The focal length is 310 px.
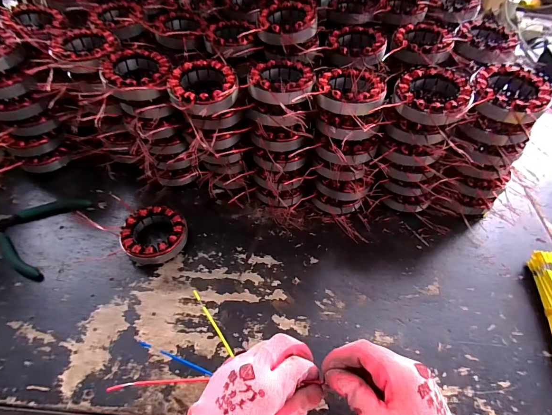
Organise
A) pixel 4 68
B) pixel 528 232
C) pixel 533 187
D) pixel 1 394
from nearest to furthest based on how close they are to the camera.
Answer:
pixel 1 394 → pixel 4 68 → pixel 528 232 → pixel 533 187

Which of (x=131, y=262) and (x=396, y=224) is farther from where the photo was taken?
(x=396, y=224)

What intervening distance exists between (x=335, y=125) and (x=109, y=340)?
14.73 inches

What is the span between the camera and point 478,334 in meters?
0.375

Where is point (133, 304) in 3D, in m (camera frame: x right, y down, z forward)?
(-0.181, 0.123, 0.392)

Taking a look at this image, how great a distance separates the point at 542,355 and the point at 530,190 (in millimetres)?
276

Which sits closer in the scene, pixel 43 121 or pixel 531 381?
pixel 531 381

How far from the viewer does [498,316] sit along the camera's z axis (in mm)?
386

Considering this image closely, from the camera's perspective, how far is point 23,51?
43.7 centimetres

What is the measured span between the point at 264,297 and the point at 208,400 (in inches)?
6.24

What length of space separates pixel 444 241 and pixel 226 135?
13.95 inches

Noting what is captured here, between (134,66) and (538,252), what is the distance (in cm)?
60.0

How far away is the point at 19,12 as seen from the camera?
0.482 metres

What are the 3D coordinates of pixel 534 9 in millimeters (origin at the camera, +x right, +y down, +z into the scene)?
(802, -614, 958)

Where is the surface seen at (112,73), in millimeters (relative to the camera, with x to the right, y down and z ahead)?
(-204, -167, 387)

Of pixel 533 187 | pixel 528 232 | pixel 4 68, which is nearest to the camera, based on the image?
pixel 4 68

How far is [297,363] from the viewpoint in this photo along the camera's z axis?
0.881ft

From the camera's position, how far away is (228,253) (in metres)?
0.443

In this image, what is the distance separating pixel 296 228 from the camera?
47.2cm

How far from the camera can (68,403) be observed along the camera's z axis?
0.320 metres

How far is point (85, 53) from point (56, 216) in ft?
0.785

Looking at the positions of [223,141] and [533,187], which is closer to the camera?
[223,141]

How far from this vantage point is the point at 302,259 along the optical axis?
0.437m
